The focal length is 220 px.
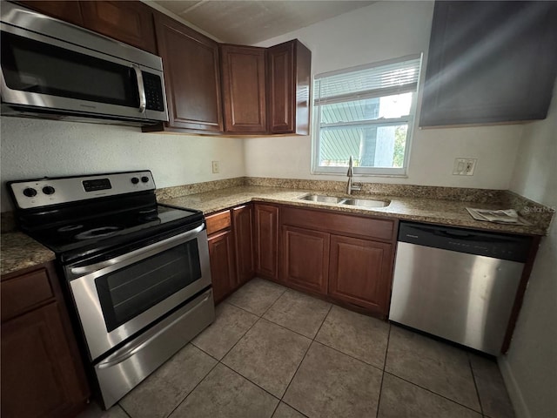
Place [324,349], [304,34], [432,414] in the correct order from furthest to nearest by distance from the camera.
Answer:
[304,34] > [324,349] > [432,414]

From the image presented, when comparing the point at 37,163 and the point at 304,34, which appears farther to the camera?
the point at 304,34

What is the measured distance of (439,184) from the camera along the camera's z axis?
1801 millimetres

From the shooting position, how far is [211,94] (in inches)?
72.5

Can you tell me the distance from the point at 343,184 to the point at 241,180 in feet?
4.02

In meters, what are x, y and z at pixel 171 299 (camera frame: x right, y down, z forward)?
(-0.67, 0.56, 1.39)

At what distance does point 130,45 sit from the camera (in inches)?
52.1

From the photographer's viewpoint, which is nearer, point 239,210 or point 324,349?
point 324,349

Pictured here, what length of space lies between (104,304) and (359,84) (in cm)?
240

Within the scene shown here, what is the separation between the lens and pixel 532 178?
1312 mm

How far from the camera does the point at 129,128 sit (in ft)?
5.51

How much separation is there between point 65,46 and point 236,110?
3.72 ft

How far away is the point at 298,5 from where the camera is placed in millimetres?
1789

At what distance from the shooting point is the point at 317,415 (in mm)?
1129

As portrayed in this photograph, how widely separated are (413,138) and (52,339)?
2537 mm

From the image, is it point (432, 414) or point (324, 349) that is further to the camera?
point (324, 349)

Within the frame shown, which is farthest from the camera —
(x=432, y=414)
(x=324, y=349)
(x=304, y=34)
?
(x=304, y=34)

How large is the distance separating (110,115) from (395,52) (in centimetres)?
208

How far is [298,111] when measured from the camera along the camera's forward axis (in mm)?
2027

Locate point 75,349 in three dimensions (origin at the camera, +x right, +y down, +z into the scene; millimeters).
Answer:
(-952, 658, 1045)

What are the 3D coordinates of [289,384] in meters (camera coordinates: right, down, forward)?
(0.06, 1.01, 1.28)

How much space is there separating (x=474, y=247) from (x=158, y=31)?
7.74 ft

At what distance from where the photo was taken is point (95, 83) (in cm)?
117
